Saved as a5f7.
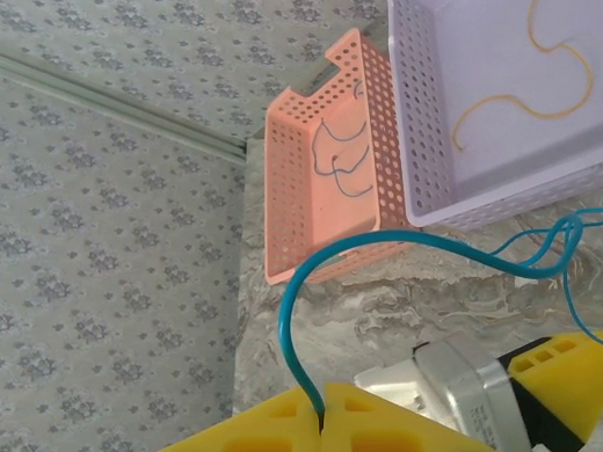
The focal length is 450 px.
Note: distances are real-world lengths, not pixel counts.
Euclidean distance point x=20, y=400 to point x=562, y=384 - 68.4 cm
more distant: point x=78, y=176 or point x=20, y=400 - point x=78, y=176
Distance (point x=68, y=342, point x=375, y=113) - 56.2 cm
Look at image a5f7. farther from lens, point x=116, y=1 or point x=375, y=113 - point x=116, y=1
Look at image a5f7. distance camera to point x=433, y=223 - 40.6 cm
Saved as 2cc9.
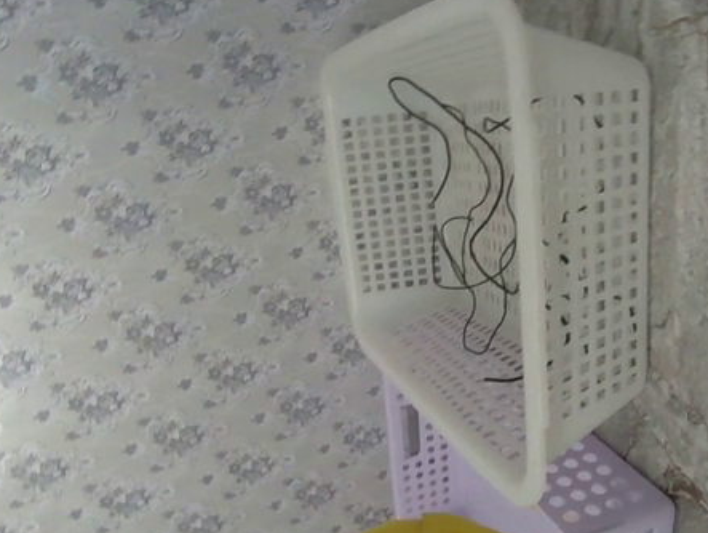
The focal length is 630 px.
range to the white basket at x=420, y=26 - 35.1 cm
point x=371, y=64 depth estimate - 49.0 cm
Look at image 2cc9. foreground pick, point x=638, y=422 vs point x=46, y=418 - point x=638, y=422
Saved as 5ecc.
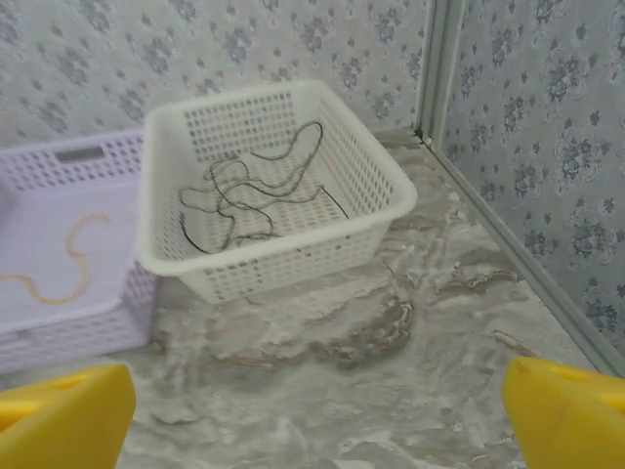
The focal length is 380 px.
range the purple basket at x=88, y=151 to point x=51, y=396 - 57.8 cm
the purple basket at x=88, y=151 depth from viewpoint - 55.6 cm
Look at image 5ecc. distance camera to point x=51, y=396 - 7.4 cm
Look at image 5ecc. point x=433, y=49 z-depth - 60.4 cm
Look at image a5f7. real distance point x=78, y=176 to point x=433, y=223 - 63.0 cm
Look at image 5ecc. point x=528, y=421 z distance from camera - 8.5 cm
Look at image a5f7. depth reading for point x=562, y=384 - 22.8 cm
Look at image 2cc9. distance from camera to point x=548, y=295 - 29.2 cm
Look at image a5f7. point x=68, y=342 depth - 69.2 cm
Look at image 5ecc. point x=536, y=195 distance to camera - 47.4 cm
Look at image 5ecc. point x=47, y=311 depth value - 41.8 cm
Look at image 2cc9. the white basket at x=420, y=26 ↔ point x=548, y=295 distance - 16.6 cm
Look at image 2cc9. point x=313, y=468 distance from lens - 70.7 cm
